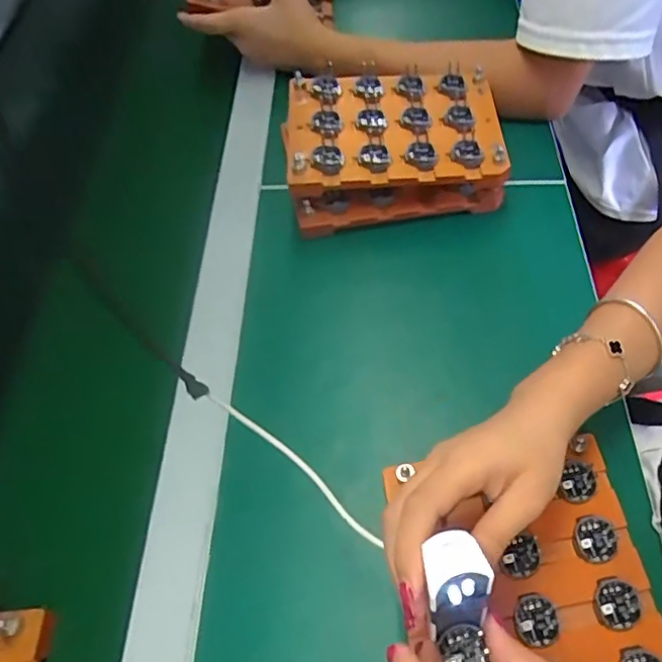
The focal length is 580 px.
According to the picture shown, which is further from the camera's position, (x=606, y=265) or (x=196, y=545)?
(x=606, y=265)

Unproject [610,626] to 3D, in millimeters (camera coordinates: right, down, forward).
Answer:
(164, 174, 302)

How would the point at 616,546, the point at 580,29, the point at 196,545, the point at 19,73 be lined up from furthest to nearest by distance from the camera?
1. the point at 19,73
2. the point at 580,29
3. the point at 196,545
4. the point at 616,546

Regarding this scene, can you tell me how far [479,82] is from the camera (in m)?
0.570

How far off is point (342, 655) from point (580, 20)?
1.713 ft

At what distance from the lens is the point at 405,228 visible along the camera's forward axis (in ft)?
1.793

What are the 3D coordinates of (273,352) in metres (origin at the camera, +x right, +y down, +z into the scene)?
(-0.039, 0.020, 0.465)

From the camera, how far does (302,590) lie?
379mm

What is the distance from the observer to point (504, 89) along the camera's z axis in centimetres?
57.5

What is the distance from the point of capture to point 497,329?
1.747ft

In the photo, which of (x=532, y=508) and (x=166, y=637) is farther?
(x=166, y=637)

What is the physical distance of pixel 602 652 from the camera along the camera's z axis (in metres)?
0.295

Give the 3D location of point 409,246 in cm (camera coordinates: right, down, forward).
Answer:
(7.7, -7.5, 54.6)

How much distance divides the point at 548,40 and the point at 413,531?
1.526 ft

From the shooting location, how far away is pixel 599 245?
74.0cm

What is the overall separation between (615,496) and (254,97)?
59.0 centimetres

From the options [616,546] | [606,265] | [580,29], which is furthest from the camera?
[606,265]

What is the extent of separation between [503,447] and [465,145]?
12.50 inches

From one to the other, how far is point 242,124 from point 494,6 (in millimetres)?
504

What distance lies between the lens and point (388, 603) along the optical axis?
34.5 centimetres

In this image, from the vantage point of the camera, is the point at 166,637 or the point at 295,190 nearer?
the point at 166,637

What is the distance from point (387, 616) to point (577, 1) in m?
0.497

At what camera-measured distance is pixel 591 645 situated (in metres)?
0.298
